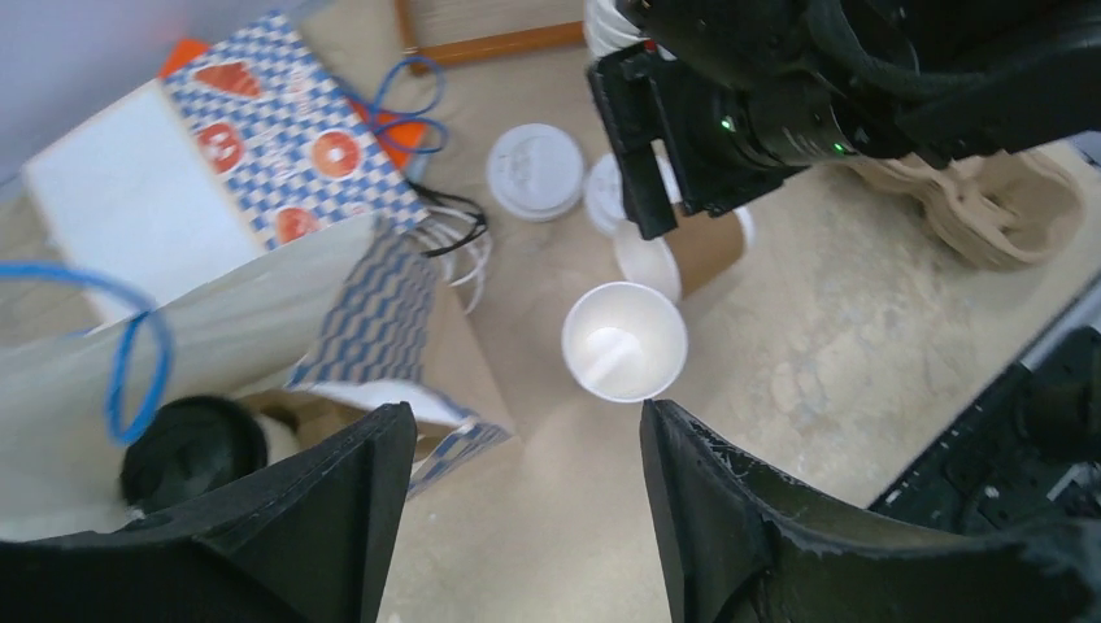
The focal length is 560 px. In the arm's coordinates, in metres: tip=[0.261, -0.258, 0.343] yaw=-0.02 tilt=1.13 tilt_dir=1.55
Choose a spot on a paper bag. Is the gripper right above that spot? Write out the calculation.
Paper bag: pixel (361, 325)
Spot straight below the gripper: (541, 464)
Offset right in the picture: about -0.080 m
Offset up in the picture: about 0.050 m
Picture right, in the arm's axes = (cos(yaw), sin(yaw)) = (cos(-0.02), sin(-0.02)) = (1.000, -0.020)
Picture up, in the arm's axes = (-sin(yaw), cos(yaw)) = (0.020, 1.000)
Move = offset right * picture right + offset up * picture up = -0.080 * (1.000, -0.020) + 0.050 * (0.020, 1.000) = (-0.079, 0.052) m
Goal = tip + move = (0.261, -0.258) + (-0.079, 0.052) = (0.182, -0.206) m
Distance to move = sqrt((-0.079)^2 + 0.052^2) = 0.095 m
Lined up (within 0.02 m)? 0.095 >= 0.02, so no
